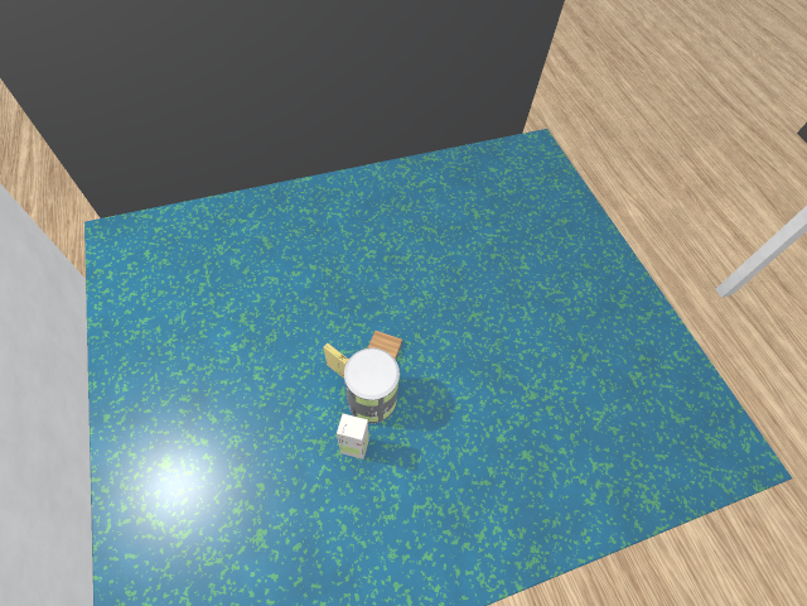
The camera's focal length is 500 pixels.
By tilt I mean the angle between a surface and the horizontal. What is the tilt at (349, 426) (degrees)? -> 0 degrees.
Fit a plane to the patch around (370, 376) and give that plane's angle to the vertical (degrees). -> 90 degrees.
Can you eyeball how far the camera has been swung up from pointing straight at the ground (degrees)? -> 31 degrees.
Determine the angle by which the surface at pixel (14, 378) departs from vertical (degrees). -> 0 degrees.
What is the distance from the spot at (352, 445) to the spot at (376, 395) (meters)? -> 0.075 m.
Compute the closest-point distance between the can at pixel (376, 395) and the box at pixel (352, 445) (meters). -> 0.024 m.
